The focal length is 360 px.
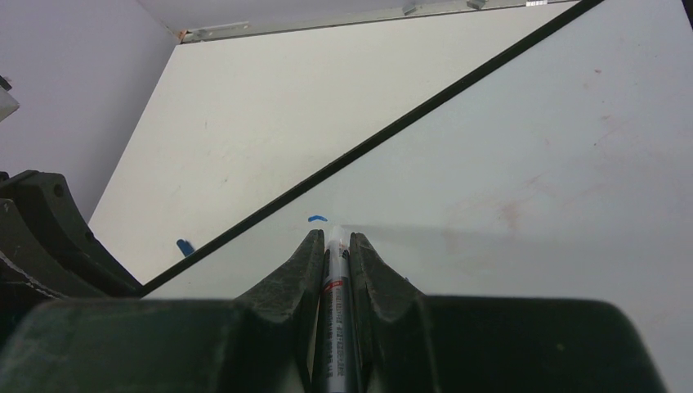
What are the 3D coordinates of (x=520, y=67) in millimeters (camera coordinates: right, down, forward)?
(85, -62, 169)

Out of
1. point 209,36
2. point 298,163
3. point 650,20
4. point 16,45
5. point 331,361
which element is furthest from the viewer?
point 209,36

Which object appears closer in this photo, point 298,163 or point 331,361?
point 331,361

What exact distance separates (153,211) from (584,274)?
58.9 cm

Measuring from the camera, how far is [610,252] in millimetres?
192

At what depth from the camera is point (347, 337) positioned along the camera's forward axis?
0.09 metres

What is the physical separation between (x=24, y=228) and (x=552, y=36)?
0.27 m

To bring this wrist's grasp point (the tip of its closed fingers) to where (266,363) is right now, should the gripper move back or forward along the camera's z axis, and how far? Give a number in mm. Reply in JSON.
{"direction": "back", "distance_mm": 102}

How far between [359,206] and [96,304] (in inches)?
6.27

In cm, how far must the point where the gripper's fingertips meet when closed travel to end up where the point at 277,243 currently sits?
5.7

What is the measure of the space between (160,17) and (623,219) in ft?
2.86

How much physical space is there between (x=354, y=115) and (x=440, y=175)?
323 mm

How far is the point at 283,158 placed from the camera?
509 mm

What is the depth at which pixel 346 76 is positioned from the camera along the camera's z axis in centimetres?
52.2

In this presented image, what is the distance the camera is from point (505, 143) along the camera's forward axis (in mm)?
179

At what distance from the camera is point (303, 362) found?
0.06 meters

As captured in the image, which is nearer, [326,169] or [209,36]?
[326,169]

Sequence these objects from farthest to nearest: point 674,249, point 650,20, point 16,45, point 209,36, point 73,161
point 209,36, point 73,161, point 16,45, point 674,249, point 650,20

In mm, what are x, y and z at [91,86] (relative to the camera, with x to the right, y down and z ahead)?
(-472, -205, 655)

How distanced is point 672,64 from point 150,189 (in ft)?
2.15

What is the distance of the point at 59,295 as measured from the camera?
6.99 inches

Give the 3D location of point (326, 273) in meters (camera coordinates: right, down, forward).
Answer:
(-0.006, 0.025, 0.114)

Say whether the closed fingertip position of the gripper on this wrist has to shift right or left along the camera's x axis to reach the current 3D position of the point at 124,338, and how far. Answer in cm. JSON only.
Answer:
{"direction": "left", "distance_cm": 1.6}

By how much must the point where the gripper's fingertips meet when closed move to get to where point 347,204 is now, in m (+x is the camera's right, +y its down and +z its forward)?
(0.005, -0.014, 0.040)

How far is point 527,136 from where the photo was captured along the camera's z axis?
17.7cm

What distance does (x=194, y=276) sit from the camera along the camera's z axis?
20.1 cm

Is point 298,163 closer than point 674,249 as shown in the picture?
No
